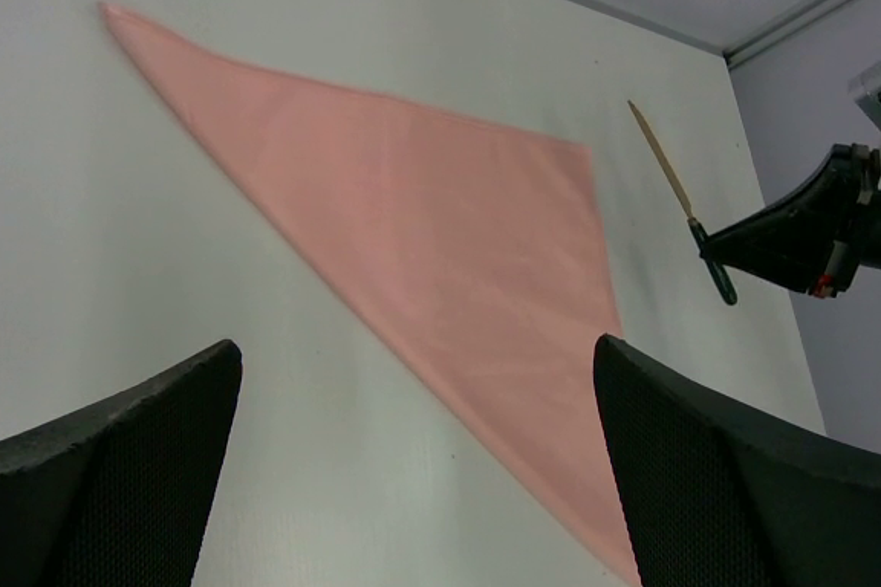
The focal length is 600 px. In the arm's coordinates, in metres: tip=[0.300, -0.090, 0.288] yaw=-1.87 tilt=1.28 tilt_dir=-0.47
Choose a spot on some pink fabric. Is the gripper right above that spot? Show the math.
Pink fabric: pixel (450, 225)
Going straight down, the gripper lands at: (194, 430)
Offset right in the image ≈ 0.193 m
Offset up in the image ≈ 0.182 m
Image right, in the arm's axes = (cos(yaw), sin(yaw)) = (cos(-1.87), sin(-1.87)) = (-0.295, -0.956)
Image up, in the arm's axes = (-sin(yaw), cos(yaw)) = (0.956, -0.295)
Move = offset right * image right + offset up * image up = 0.193 * (-0.295, -0.956) + 0.182 * (0.956, -0.295) = (0.117, -0.238) m
New position = tip + move = (0.300, -0.090) + (0.117, -0.238) = (0.417, -0.328) m
Length of the move = sqrt(0.117^2 + (-0.238)^2) = 0.265 m
Lined up (within 0.02 m)? 0.265 >= 0.02, so no
